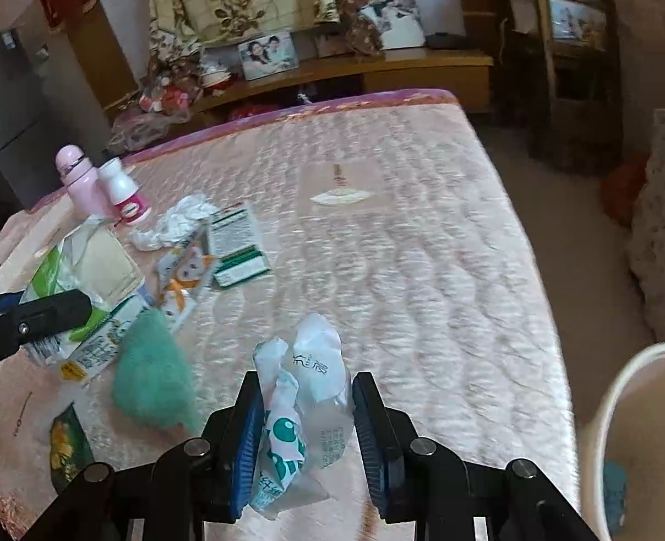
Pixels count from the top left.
Prompt: What distance separates point column 444, row 308 from the camera?
Response: I'd estimate 24.1 centimeters.

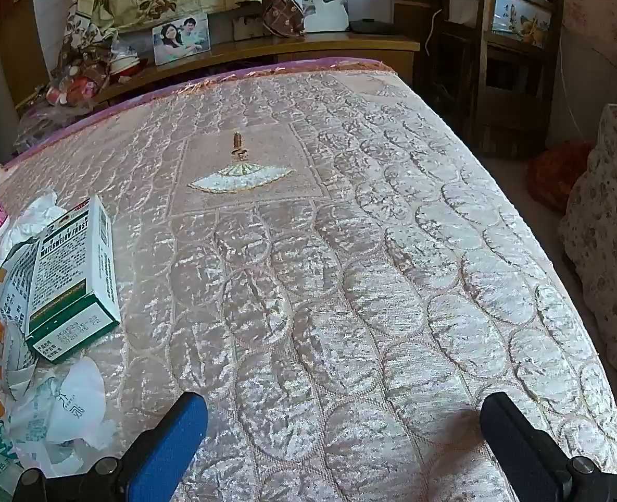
Prompt: What distance separates point column 133, row 363 from the camera?
Response: I'd estimate 12.4 centimeters.

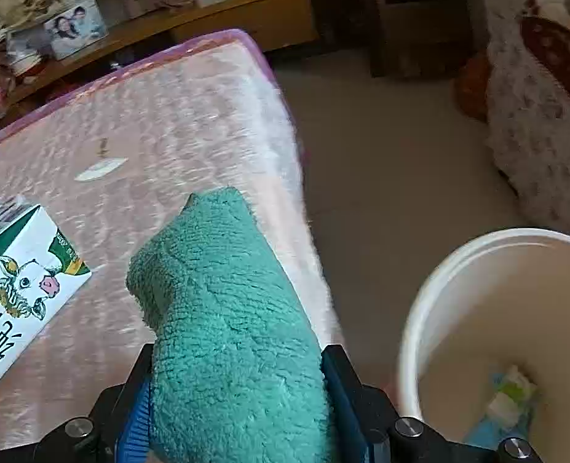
Prompt: What distance separates point column 169, row 122 from the camera?
Response: I'd estimate 43.0 centimeters.

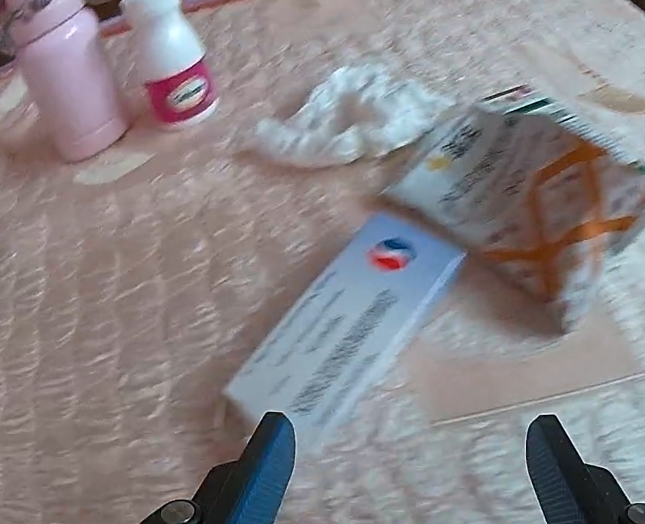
Prompt: What distance separates point column 107, row 443 from the camera?
Response: I'd estimate 18.1 centimeters.

